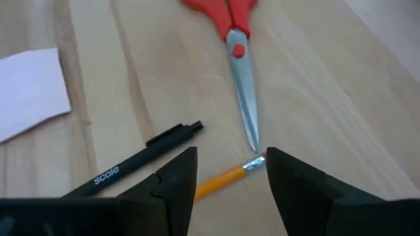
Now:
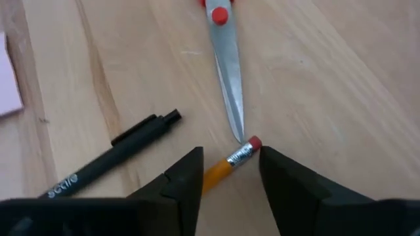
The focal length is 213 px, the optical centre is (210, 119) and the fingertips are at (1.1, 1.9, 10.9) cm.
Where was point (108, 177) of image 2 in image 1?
[141, 171]
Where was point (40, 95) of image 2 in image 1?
[85, 102]
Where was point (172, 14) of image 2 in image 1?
[199, 47]
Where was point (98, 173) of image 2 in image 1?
[134, 167]
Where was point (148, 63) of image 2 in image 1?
[178, 83]
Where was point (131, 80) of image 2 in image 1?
[163, 96]
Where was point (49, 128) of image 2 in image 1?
[92, 129]
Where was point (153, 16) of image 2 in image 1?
[183, 48]
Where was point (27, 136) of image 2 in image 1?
[73, 134]
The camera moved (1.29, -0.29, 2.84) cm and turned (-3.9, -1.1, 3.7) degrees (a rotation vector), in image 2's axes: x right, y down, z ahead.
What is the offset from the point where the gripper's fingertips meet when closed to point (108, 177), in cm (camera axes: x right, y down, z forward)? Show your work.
In image 1: (141, 171)
Lens distortion: small
Corrected for the turn = (141, 171) rotated by (3.9, 1.1, -3.7) degrees = (149, 160)
Disparity in x = 149 - 108 = 41 px
Pixels from centre = 149 - 210 = -61 px
Depth = (focal length * move right - pixels from centre * move ahead) / disparity = (213 * 1.29 - (-61) * 2.84) / 41 = (274.77 - (-173.24)) / 41 = 448.01 / 41 = 10.9 cm
Right of the camera = (x - centre x) * depth / focal length = (108 - 210) * 10.9 / 213 = -5.2 cm
Down from the camera = (y - centre y) * depth / focal length = (177 - 119) * 10.9 / 213 = 3.0 cm
From the fingertips = (right, down, depth) - fingertips = (-5.2, 3.0, 10.9) - (1.1, 1.9, 10.9) = (-6.3, 1.1, 0.0) cm
Would the fingertips close on that exact spot? no
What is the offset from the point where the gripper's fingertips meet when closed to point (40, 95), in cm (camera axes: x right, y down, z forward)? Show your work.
In image 1: (85, 102)
Lens distortion: small
Corrected for the turn = (85, 102) rotated by (3.9, 1.1, -3.7) degrees = (88, 96)
Disparity in x = 88 - 40 = 48 px
Pixels from centre = 88 - 210 = -122 px
Depth = (focal length * move right - pixels from centre * move ahead) / disparity = (213 * 1.29 - (-122) * 2.84) / 48 = (274.77 - (-346.48)) / 48 = 621.25 / 48 = 12.9 cm
Right of the camera ≈ -10.5 cm
Down from the camera ≈ -1.5 cm
From the fingertips = (right, down, depth) - fingertips = (-10.5, -1.5, 12.9) - (1.1, 1.9, 10.9) = (-11.6, -3.4, 2.0) cm
Would the fingertips close on that exact spot? no
